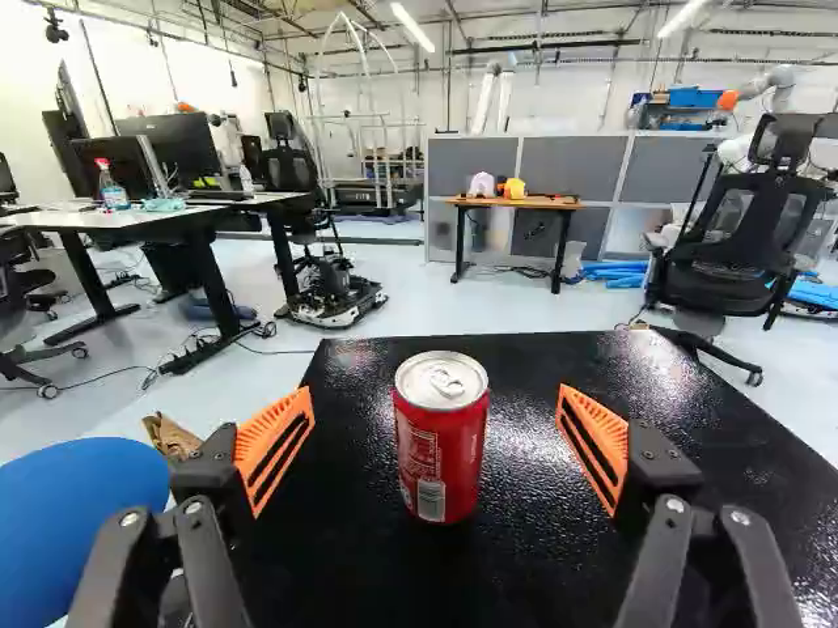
I'm wondering whether the red can is less wide than 5 inches. Answer yes or no.

Yes.

How far from the camera would you say the red can is (inches)? A rough figure will do. Number only.

7

How long is the red can in actual size (inches)? A rough figure will do. Number only.

4

